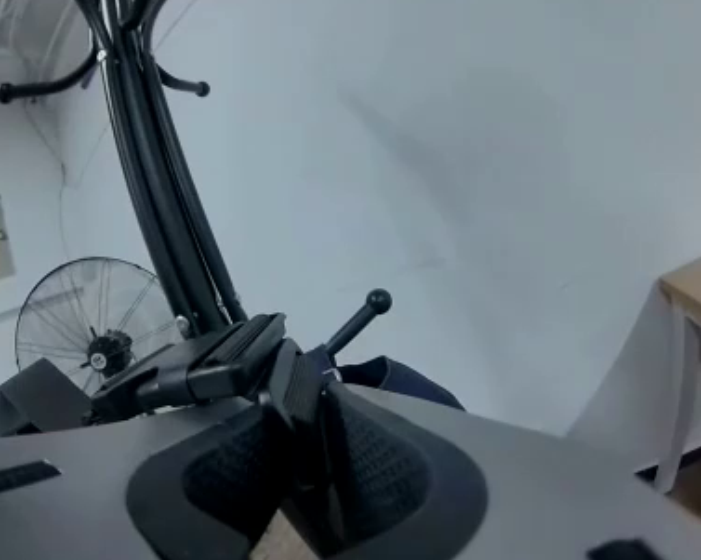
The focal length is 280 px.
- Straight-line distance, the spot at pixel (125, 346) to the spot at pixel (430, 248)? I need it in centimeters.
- Approximately 120.8 centimeters.
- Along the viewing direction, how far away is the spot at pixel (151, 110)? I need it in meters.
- Somewhere near 0.176 meters.
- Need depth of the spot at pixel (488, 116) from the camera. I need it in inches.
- Roughly 21.9 inches from the viewpoint.
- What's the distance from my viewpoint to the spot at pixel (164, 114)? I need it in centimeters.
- Depth: 18.1 centimeters.
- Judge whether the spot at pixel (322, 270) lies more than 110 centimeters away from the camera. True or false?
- False
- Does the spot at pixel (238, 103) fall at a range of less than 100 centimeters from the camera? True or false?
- True
